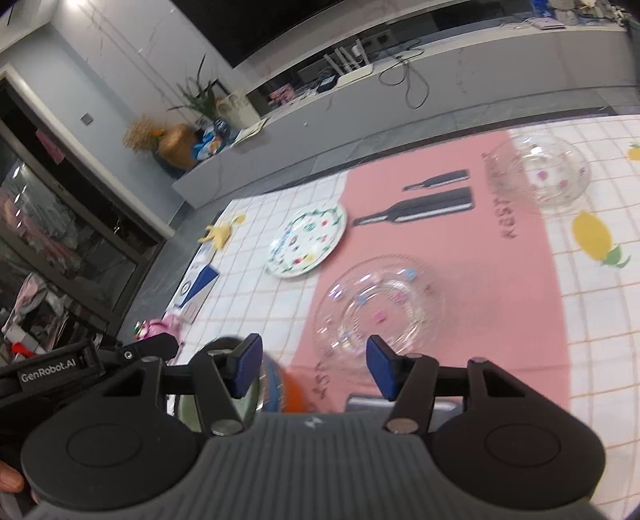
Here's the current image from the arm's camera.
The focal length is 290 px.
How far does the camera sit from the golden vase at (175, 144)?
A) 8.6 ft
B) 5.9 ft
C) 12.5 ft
B
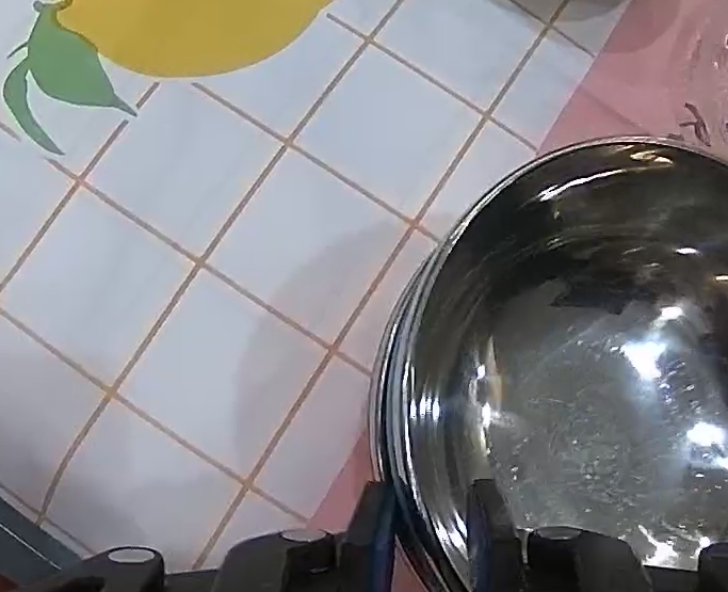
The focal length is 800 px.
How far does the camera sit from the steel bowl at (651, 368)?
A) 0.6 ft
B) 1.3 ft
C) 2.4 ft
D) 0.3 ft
A
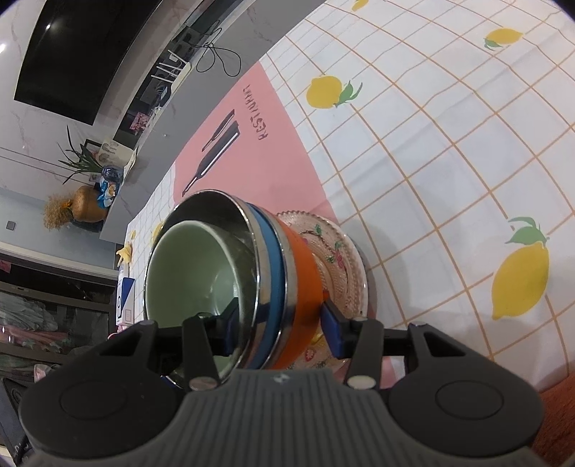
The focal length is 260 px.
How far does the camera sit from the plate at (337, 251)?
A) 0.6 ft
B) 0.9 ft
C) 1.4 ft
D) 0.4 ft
A
